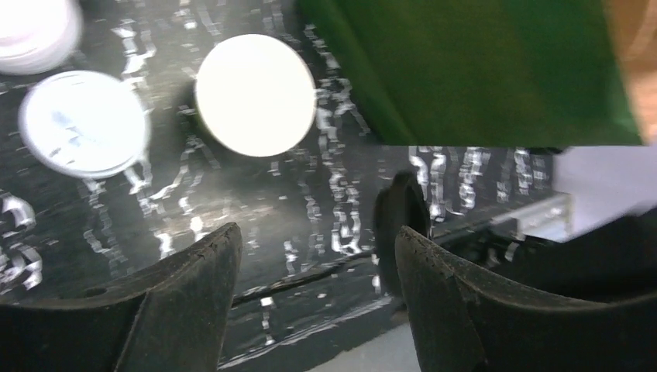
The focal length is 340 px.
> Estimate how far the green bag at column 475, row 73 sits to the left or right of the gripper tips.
12.3 cm right
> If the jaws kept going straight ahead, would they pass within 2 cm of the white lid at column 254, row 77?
no
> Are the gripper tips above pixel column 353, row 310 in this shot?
yes
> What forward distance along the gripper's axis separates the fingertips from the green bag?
15.7 cm
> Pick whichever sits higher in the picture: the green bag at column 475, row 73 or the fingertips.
the green bag at column 475, row 73
